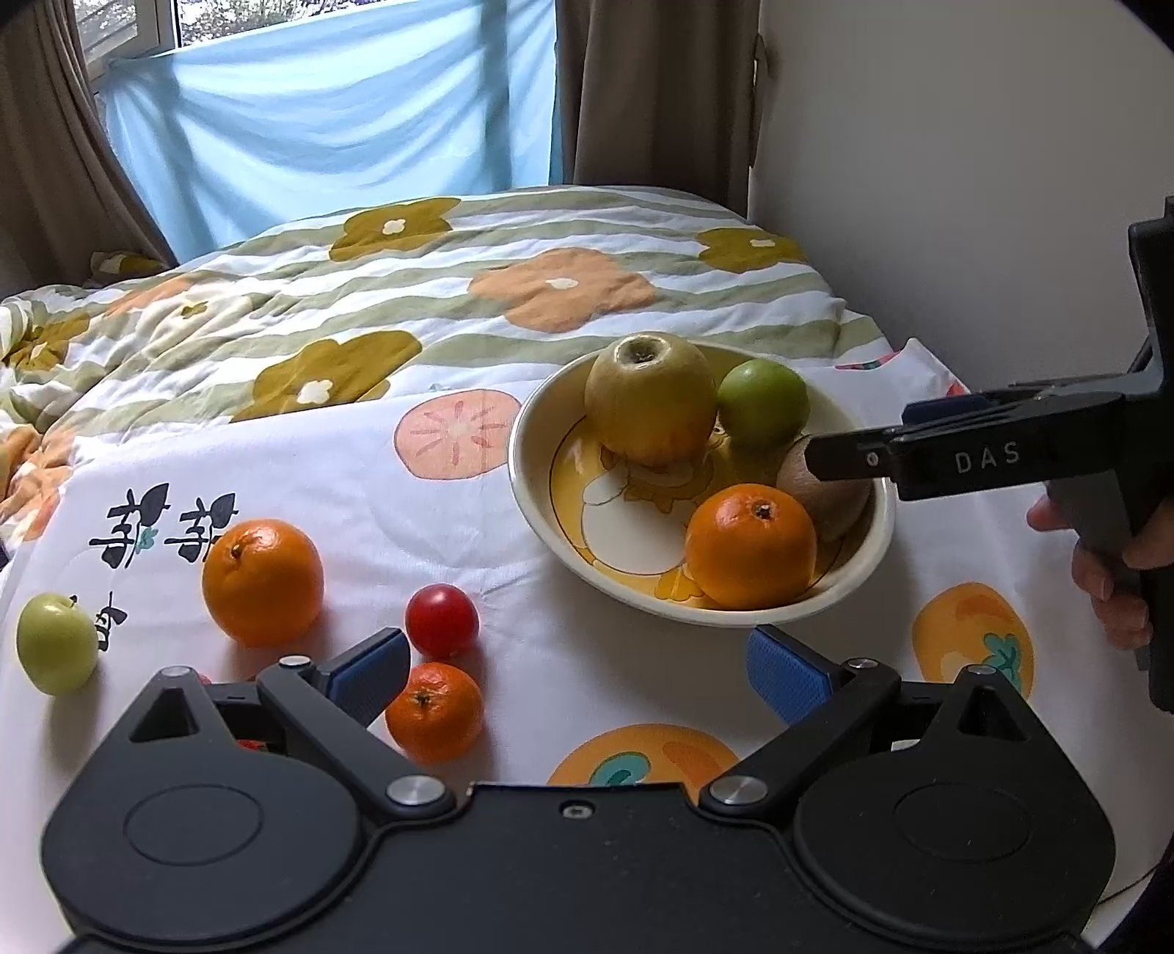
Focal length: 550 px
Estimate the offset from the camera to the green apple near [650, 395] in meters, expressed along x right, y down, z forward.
(0.036, -0.056, 0.266)

